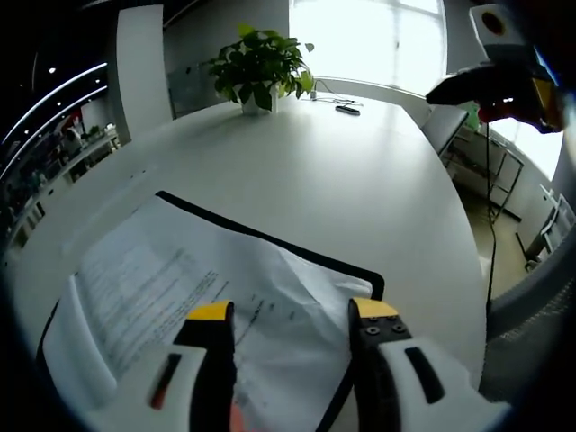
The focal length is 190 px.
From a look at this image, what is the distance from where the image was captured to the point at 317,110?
2.148 feet

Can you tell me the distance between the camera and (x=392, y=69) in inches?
53.16

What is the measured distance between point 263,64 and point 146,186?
0.45 m

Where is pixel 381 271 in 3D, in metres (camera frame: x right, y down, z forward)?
(0.078, 0.048, 0.146)

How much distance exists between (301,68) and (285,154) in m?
0.45

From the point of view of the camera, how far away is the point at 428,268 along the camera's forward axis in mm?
141

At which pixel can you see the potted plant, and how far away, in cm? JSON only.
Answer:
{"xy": [260, 68], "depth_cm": 44.8}

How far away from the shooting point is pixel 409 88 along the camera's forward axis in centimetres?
139.8

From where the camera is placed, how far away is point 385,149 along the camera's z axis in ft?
1.15

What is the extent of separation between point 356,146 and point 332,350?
14.35 inches

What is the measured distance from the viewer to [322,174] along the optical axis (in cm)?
26.6

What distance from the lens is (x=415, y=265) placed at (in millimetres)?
145

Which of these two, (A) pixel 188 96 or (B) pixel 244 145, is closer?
(B) pixel 244 145

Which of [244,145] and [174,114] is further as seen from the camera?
[174,114]

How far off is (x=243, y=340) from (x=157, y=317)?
0.236 feet

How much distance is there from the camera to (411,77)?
1303mm

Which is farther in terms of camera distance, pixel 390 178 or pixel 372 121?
pixel 372 121

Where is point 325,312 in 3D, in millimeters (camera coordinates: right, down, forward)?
(23, 63, 111)
